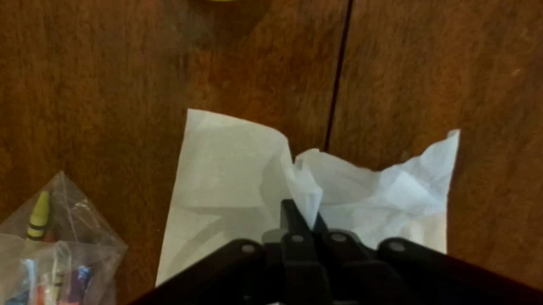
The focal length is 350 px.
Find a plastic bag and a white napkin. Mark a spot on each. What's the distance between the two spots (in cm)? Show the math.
Plastic bag: at (19, 290), depth: about 14.6 cm
White napkin: at (239, 174), depth: about 18.7 cm
Offset in the image plane: about 10.3 cm
Depth offset = 18.7 - 14.6 = 4.1 cm
Straight-line distance = sqrt(offset in the image plane^2 + depth offset^2) = sqrt(10.3^2 + 4.1^2) = 11.1 cm
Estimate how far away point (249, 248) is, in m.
0.12
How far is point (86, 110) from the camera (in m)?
0.18
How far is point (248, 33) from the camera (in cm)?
16.6
